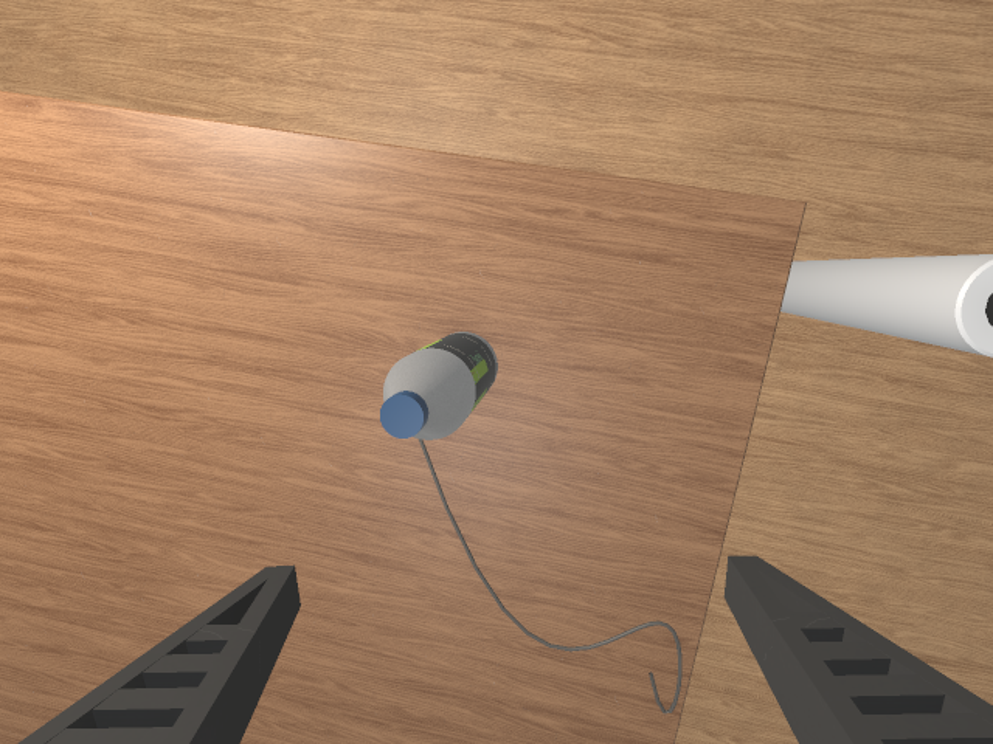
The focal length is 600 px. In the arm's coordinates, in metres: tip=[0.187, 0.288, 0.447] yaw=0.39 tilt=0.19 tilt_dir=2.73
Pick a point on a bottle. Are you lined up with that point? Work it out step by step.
Bottle: pixel (438, 386)
Spot straight below the gripper: (569, 325)
Error right in the image: about -0.090 m
Error up in the image: about -0.026 m
Image right, in the arm's axes = (cos(yaw), sin(yaw)) = (cos(0.39), sin(0.39)) = (0.925, 0.380)
Image up, in the arm's axes = (-sin(yaw), cos(yaw)) = (-0.380, 0.925)
Move = error right * image right + error up * image up = -0.090 * (0.925, 0.380) + (-0.026) * (-0.380, 0.925) = (-0.073, -0.058) m
New position = tip + move = (0.187, 0.288) + (-0.073, -0.058) = (0.114, 0.230) m
Length of the move = sqrt((-0.073)^2 + (-0.058)^2) = 0.093 m
Lined up (within 0.02 m)? 0.093 >= 0.02, so no
